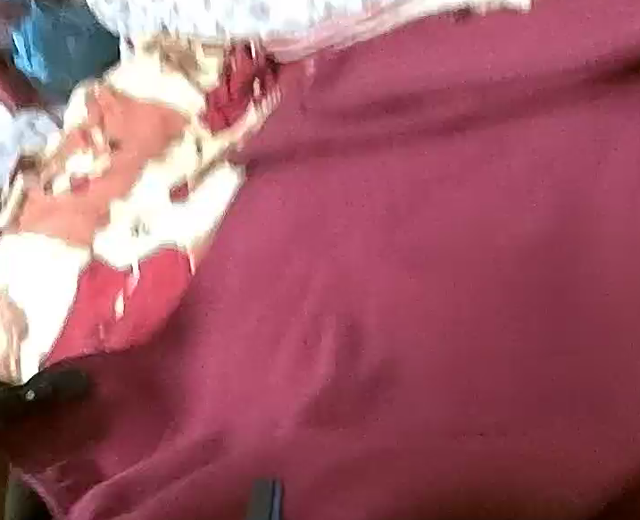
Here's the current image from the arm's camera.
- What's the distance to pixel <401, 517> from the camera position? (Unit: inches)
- It's about 3.6 in away.
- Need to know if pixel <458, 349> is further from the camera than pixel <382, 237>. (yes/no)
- No.
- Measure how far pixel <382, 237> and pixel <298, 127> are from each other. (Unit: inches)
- roughly 6.5 in
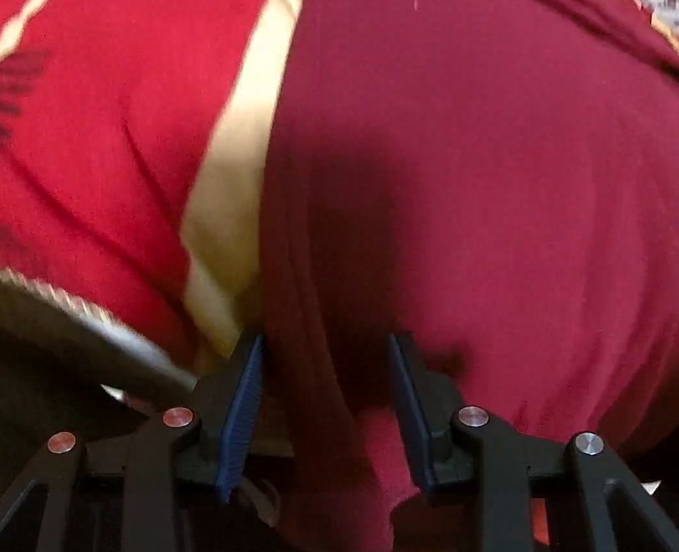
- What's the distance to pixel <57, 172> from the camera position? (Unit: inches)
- It's about 4.0 in away.
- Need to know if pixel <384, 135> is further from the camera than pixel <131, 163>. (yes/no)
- Yes.
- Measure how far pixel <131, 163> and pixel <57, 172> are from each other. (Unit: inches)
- roughly 1.0 in
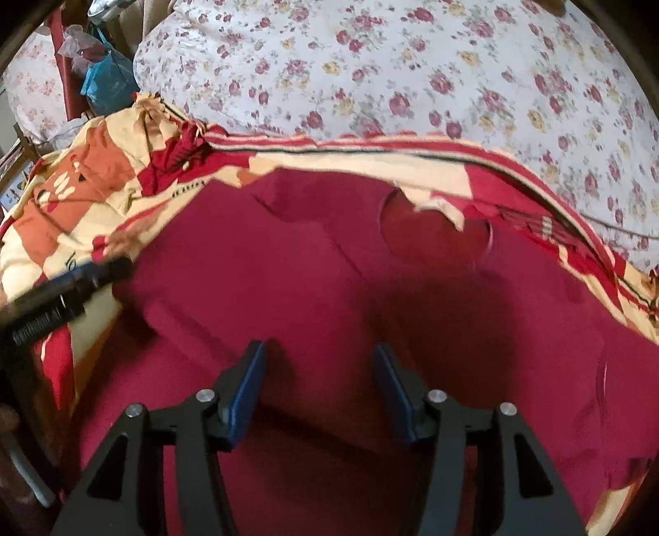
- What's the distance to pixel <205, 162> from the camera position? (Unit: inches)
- It's about 13.0 in away.
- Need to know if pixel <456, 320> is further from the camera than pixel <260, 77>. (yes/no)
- No.
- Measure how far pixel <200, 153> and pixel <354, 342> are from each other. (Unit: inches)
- roughly 14.4 in
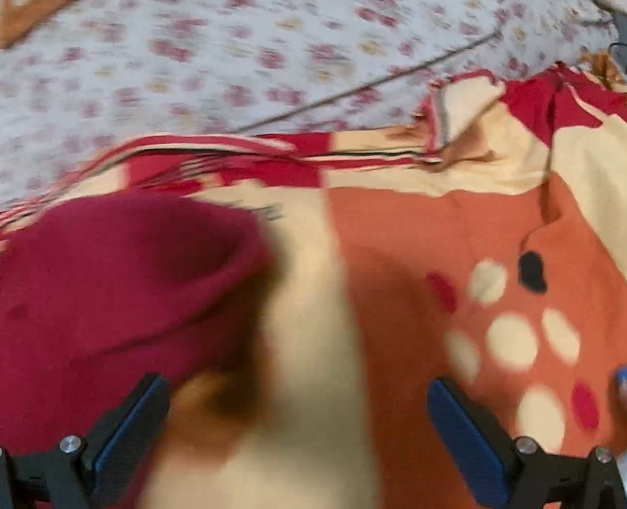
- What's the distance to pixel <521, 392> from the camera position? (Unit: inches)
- It's about 5.3 in away.
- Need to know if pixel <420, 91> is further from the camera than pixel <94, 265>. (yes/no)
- Yes.
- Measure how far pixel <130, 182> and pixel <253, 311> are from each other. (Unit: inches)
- roughly 10.8 in
